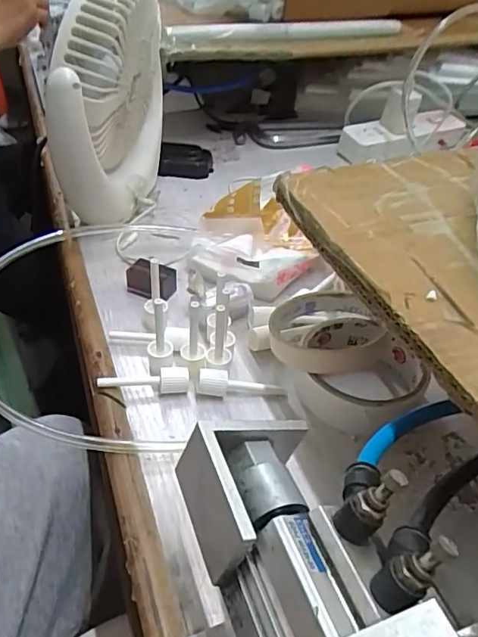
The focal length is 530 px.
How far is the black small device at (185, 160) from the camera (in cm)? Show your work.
Opposite edges: (159, 158), (213, 163)
True size: about 6.5 cm
Size in pixels = sqrt((213 - 159)^2 + (163 - 158)^2) = 54 px
Depth = focal length * true size / size in pixels = 530 * 6.5 / 54 = 63.8 cm
